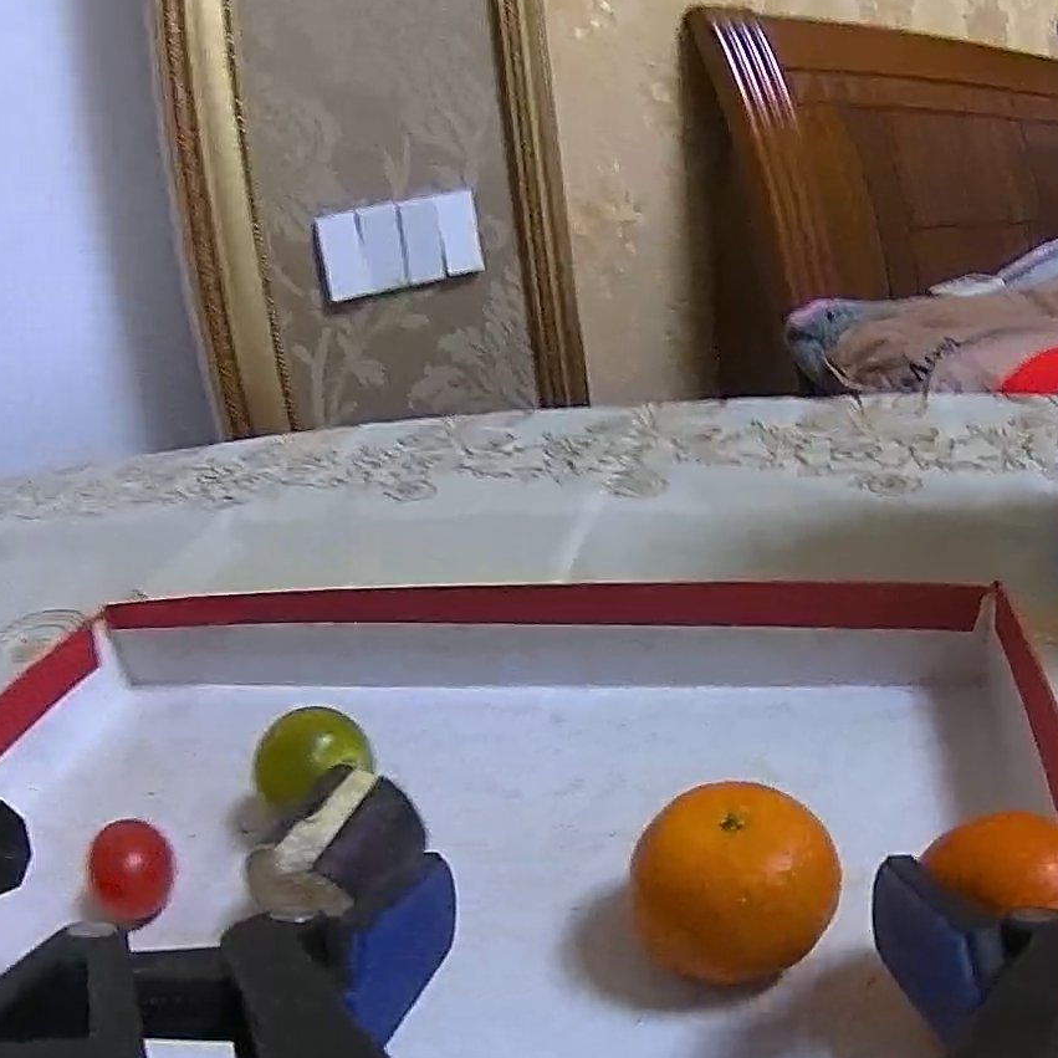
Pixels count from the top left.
Suppose a caption reads 'the green fruit at [301, 745] appears on the right side of the orange at [736, 874]'. Is the caption correct?
Answer:
no
Approaching the orange at [736, 874] to sweep it apart from the green fruit at [301, 745]: come at it from the left or right, in camera terms?
Answer:
left
